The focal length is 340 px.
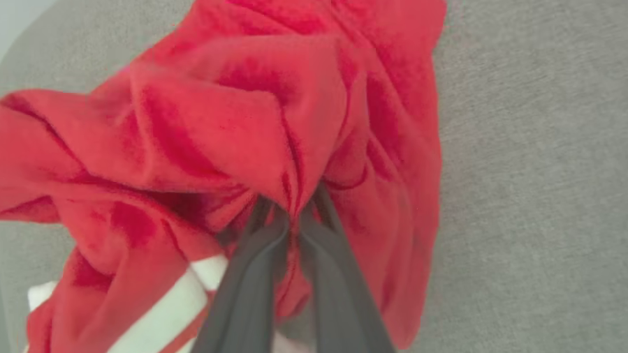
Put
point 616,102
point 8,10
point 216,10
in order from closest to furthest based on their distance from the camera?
point 616,102
point 216,10
point 8,10

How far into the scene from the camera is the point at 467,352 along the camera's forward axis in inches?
6.40

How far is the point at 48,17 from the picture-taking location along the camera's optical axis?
0.268 metres

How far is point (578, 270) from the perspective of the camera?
154 mm

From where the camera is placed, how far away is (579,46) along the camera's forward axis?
0.524ft

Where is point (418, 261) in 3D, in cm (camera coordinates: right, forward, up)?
(4.7, 16.0, -3.9)

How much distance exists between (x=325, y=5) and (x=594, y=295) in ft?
0.619

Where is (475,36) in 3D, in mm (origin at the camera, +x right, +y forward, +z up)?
(82, 172, 72)

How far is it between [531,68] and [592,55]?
0.093 feet

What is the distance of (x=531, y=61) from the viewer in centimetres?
16.4

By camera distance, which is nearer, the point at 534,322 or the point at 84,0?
the point at 534,322

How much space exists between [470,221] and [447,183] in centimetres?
2.0

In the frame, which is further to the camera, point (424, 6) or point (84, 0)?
point (84, 0)

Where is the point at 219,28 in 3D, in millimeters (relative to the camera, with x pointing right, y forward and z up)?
(-53, 185, 83)

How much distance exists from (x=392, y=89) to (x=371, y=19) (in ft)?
0.142

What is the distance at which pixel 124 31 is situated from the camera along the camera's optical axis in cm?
23.3

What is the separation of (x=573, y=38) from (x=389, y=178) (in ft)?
0.390

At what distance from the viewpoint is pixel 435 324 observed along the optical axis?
166mm

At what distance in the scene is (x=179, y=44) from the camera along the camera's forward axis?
18.3 cm

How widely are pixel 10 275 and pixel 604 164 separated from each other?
0.383 metres

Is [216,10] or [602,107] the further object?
[216,10]

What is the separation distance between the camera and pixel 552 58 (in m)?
0.162

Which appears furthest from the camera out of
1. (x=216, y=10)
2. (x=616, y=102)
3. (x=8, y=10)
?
(x=8, y=10)
